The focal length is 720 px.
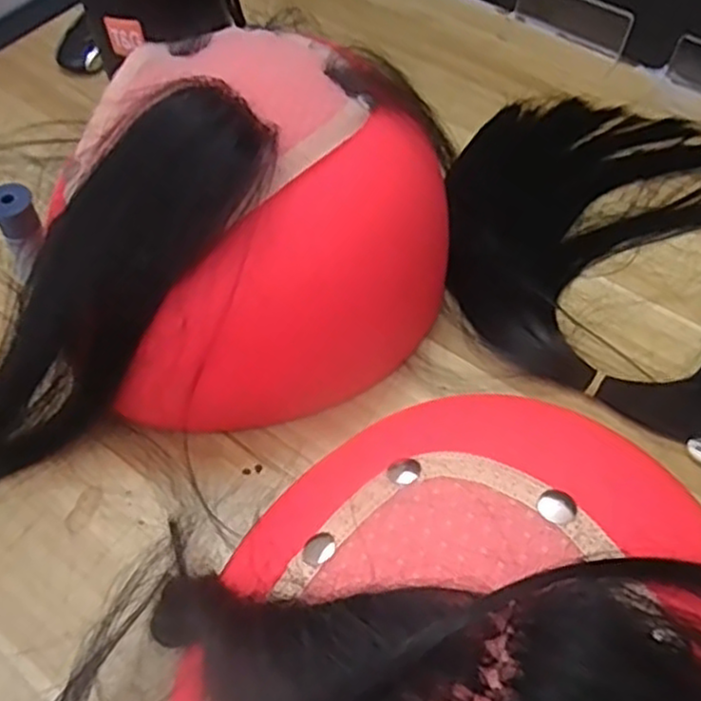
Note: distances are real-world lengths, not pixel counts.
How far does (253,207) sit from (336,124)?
49mm

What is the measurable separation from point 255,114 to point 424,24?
0.292 metres

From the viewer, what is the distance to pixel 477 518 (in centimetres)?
18.5

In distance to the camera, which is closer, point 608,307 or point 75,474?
point 75,474

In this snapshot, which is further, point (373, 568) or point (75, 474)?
point (75, 474)

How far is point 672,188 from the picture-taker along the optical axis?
0.433m

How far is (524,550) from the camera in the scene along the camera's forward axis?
0.587 ft

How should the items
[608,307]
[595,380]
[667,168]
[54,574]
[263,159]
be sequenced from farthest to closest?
1. [667,168]
2. [608,307]
3. [595,380]
4. [54,574]
5. [263,159]

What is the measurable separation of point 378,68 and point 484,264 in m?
0.128

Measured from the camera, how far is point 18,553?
0.300 meters

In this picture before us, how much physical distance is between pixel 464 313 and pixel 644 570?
0.210 meters

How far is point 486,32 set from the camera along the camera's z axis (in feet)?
1.677

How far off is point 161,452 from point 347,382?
0.289 ft

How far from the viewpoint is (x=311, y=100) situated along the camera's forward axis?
28.2 centimetres

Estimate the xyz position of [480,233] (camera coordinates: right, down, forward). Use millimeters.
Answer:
(71, -64, 403)

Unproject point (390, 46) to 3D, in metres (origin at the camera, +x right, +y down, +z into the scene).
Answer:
(0.026, -0.201, 0.486)

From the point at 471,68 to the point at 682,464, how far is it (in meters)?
0.291

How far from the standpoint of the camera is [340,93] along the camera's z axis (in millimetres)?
289

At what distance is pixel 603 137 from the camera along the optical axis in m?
0.460

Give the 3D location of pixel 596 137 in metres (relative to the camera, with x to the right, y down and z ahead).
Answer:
(0.152, -0.132, 0.460)

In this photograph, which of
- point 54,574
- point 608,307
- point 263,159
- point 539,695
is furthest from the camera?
point 608,307

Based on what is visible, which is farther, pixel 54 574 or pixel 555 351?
pixel 555 351

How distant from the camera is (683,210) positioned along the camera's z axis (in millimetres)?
424
